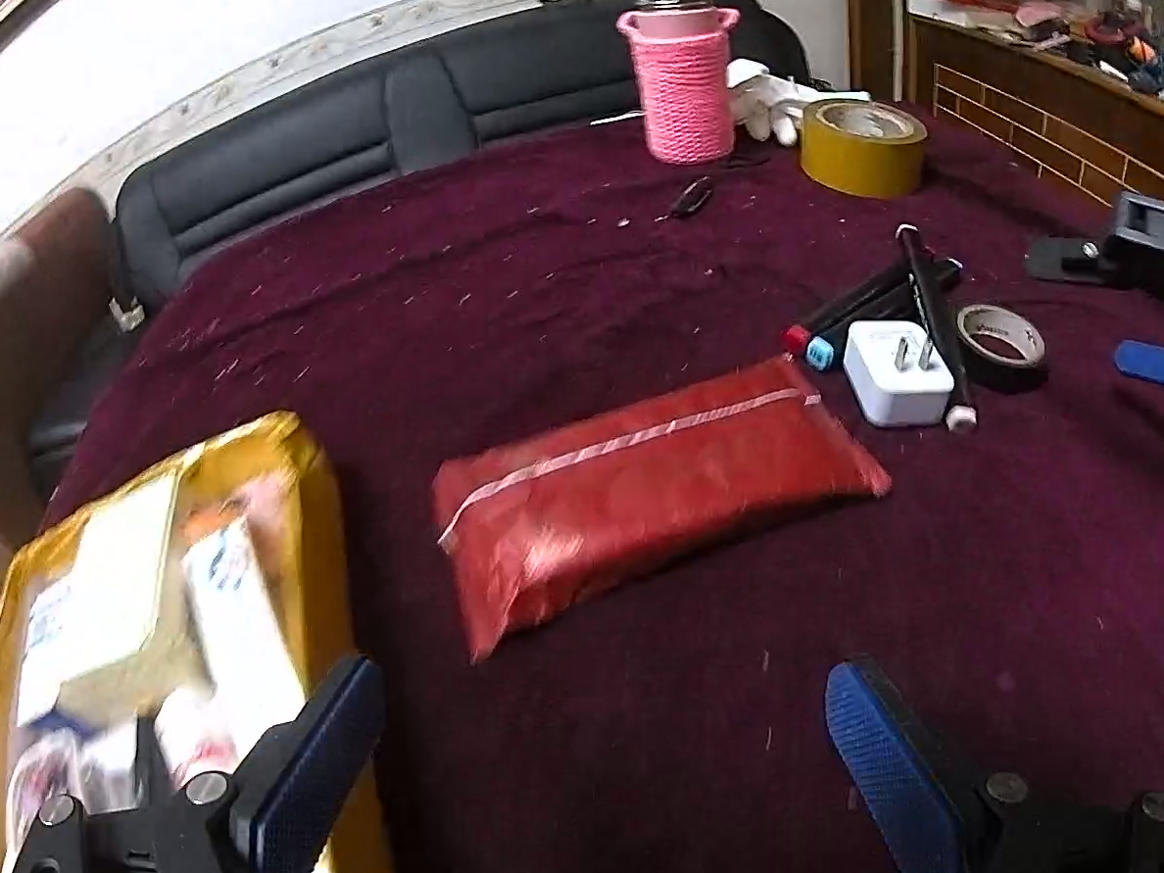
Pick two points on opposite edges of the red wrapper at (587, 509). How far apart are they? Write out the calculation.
Actual span ≈ 16.2 cm
Edge pixels: (453, 565), (827, 412)
Apparent span = √((827 - 453)² + (565 - 412)²) = 404 px
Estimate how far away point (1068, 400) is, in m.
0.24
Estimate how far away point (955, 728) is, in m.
0.16
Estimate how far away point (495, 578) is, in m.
0.21
